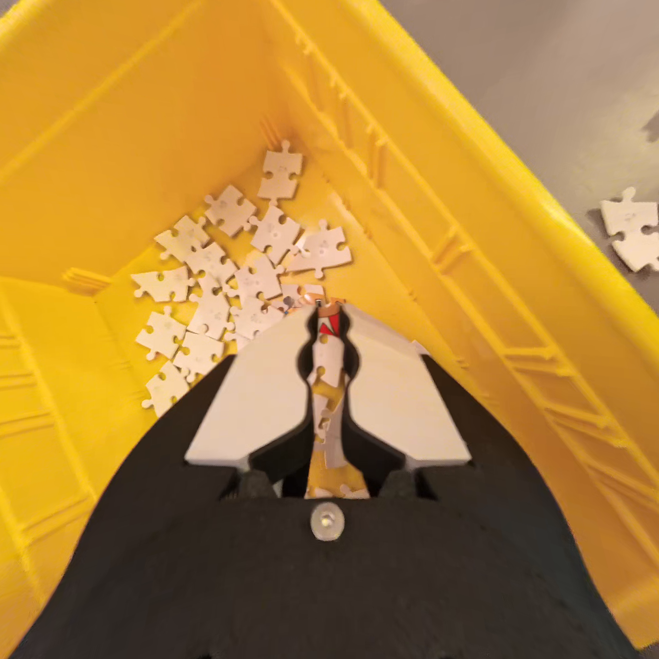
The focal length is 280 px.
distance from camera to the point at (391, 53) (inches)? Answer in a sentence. That's 2.8 inches.
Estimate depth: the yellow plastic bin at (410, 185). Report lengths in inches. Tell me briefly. Around 3.9 inches.
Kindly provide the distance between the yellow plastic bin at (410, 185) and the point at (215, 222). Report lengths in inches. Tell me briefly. Around 5.4 inches, point to point.
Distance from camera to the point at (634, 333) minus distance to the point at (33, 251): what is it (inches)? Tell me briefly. Something like -3.8 inches.
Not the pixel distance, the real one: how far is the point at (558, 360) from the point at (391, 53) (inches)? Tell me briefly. Just about 3.8 inches.
